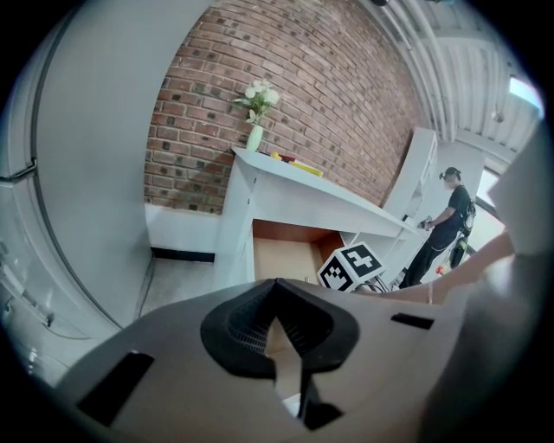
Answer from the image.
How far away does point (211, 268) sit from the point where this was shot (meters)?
0.785
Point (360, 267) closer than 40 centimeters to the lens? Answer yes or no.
Yes.
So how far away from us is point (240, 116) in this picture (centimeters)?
50.3
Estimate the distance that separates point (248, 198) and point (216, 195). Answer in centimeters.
56.7
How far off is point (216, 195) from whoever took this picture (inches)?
26.1
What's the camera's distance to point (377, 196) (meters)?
1.301
